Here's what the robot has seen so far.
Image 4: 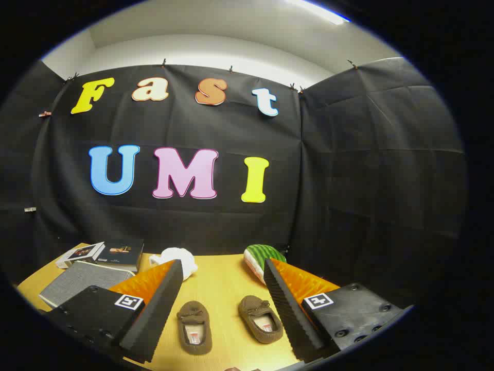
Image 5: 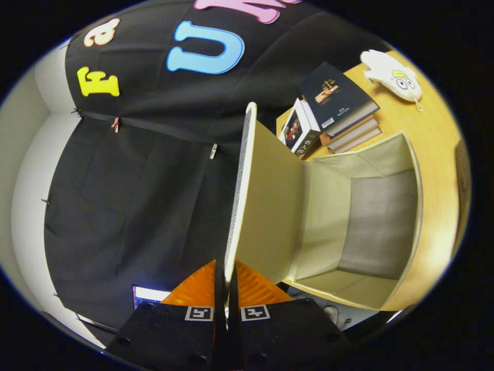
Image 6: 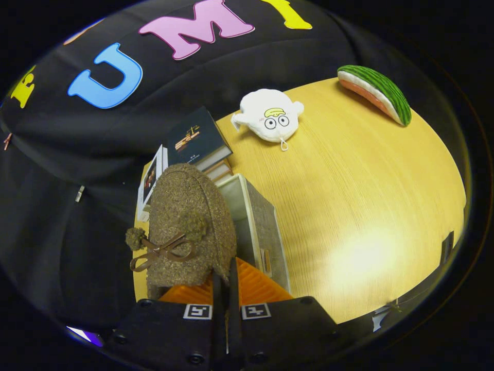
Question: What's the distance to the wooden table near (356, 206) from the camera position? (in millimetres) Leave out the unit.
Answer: 297

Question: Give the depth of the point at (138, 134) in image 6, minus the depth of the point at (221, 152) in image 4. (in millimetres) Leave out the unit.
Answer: -343

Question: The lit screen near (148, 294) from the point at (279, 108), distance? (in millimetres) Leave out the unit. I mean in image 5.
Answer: 1306

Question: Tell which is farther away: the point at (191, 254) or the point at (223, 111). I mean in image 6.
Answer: point at (223, 111)

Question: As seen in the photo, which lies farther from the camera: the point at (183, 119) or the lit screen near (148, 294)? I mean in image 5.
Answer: point at (183, 119)

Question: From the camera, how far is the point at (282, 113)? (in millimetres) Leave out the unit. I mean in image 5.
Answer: 833

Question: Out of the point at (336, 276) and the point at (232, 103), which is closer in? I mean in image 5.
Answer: point at (336, 276)

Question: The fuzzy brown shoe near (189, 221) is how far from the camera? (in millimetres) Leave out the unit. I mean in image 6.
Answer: 120

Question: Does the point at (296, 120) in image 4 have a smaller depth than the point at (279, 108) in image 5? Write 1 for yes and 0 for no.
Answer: 0

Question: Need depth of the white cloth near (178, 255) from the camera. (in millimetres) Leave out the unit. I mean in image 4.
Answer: 575

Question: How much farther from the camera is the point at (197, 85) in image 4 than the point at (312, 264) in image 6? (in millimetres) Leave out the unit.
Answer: 657

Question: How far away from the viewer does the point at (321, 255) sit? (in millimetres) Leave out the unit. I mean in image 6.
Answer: 284

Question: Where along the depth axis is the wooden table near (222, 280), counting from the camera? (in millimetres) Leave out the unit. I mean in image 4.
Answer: 574

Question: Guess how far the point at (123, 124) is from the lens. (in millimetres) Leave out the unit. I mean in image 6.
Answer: 580

